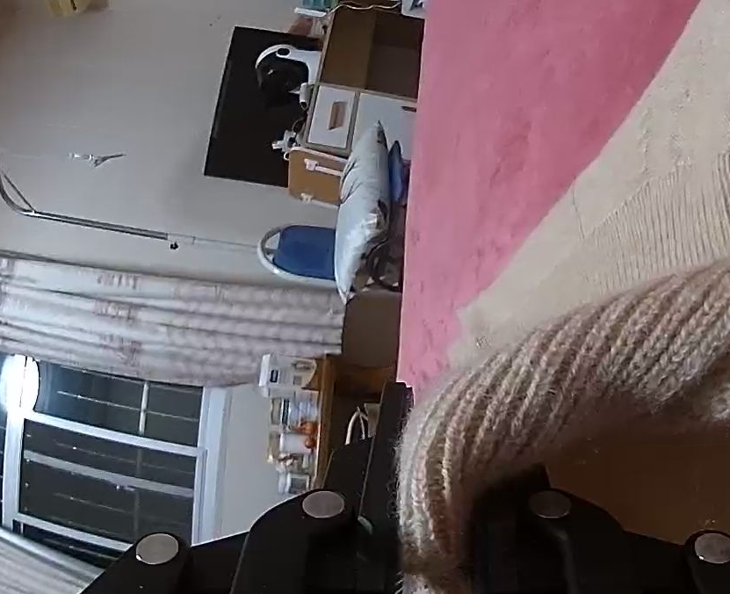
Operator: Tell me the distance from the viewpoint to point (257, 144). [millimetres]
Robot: about 2420 millimetres
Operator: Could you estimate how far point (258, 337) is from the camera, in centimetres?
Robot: about 208.6 centimetres
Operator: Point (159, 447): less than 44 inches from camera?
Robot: no
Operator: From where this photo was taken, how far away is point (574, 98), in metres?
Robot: about 0.382 metres
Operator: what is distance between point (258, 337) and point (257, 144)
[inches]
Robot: about 36.5 inches
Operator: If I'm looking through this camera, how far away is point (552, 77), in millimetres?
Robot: about 427 millimetres
